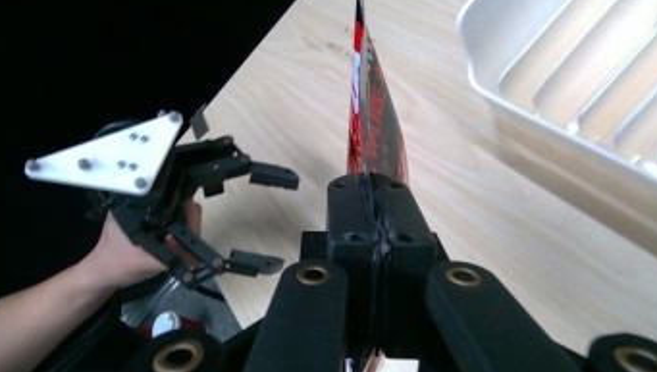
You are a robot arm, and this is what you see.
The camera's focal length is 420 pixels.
Out of the point at (272, 272) and the point at (602, 212), which is closer in?
Answer: The closer one is the point at (602, 212).
Taking 200 centimetres as the threshold, is the point at (197, 315) beyond it from the camera? Reply YES or NO.
Answer: NO
Tell me the distance from the viewpoint to the point at (590, 118). In centimeters, please. Roughly is fine.
Answer: It's about 24 centimetres away.
The point at (613, 203): more than 60 centimetres from the lens or not? Reply YES or NO.
Answer: NO
